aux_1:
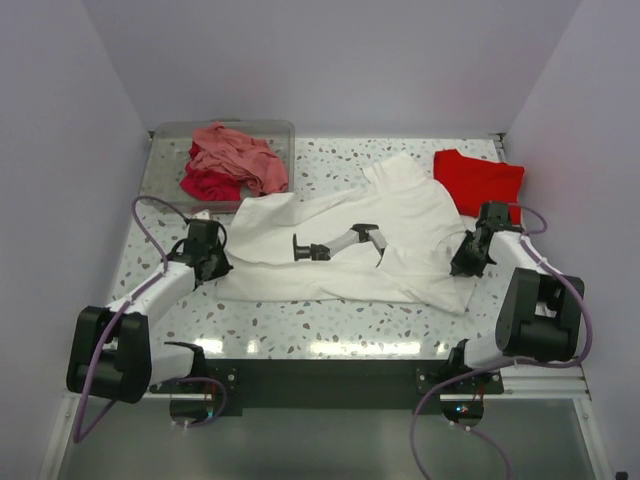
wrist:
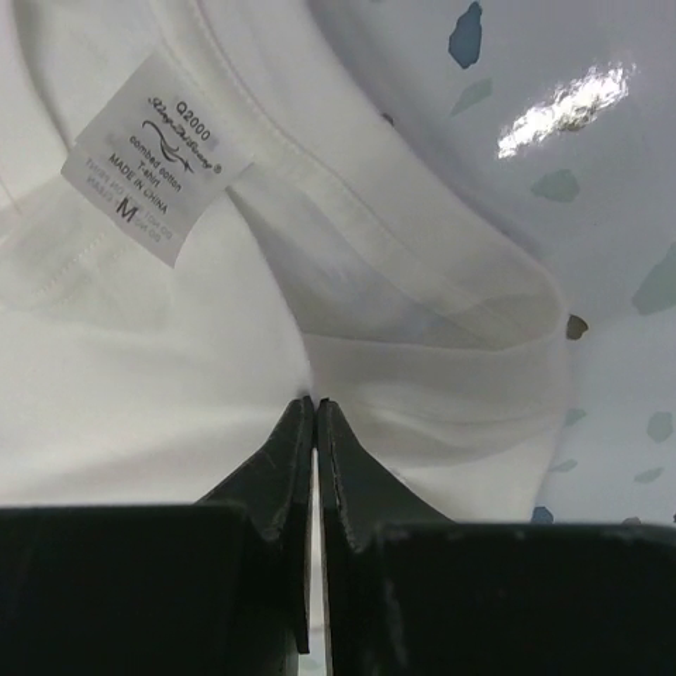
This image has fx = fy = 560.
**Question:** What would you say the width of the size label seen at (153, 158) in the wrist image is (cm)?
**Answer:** Approximately 3.1cm

